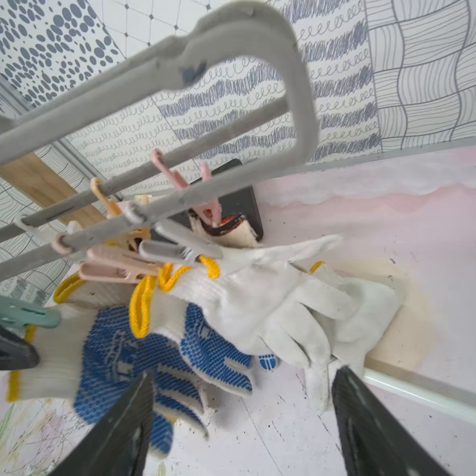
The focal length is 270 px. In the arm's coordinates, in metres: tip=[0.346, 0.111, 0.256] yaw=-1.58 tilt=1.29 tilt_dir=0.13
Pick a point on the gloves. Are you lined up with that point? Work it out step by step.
Gloves: pixel (276, 312)
Spot straight below the gripper: (353, 473)
Gap right in the image ≈ -0.021 m
Gap up in the image ≈ 0.093 m
Image right, in the arm's axes = (cos(yaw), sin(yaw)) = (cos(-1.58), sin(-1.58)) = (-0.009, -1.000)
Image up, in the arm's axes = (-sin(yaw), cos(yaw)) = (1.000, -0.009)
Move = gap right · image right + gap up · image up = -0.021 · (-0.009, -1.000) + 0.093 · (1.000, -0.009) = (0.093, 0.020) m
Goal = tip + move = (0.346, 0.111) + (0.093, 0.020) = (0.439, 0.131) m
Distance to move = √(0.093² + 0.020²) = 0.095 m
Lined up (within 0.02 m)? 0.095 ≥ 0.02, so no
